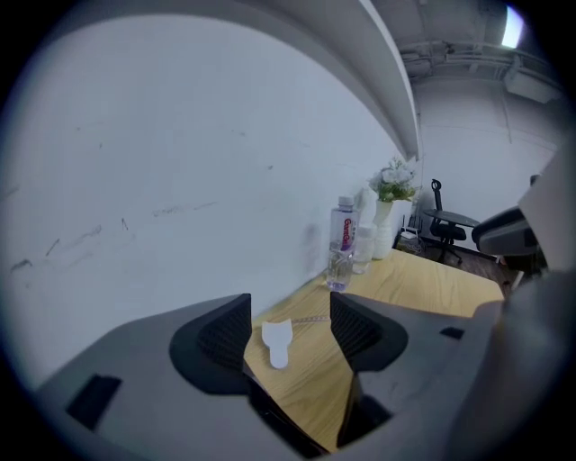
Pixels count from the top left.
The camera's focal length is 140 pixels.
1. What's the camera's distance to pixel (189, 201) in inches? Return JSON.
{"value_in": 6.1}
2. Estimate the distance from the camera to pixel (286, 331). Give it in inches. Return JSON.
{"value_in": 8.4}
3. Find the distance between pixel (210, 272) and the camera. Give it in inches. Return JSON.
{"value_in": 7.5}
4. Which is the more distant of pixel (342, 266) and pixel (204, 249)? Return JSON.
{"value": "pixel (342, 266)"}
5. In this picture, how far from the camera is pixel (291, 302) in inches? Return JSON.
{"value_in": 11.7}
6. What's the spatial distance between pixel (189, 201) and pixel (295, 238) in inches? Return JSON.
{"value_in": 8.4}
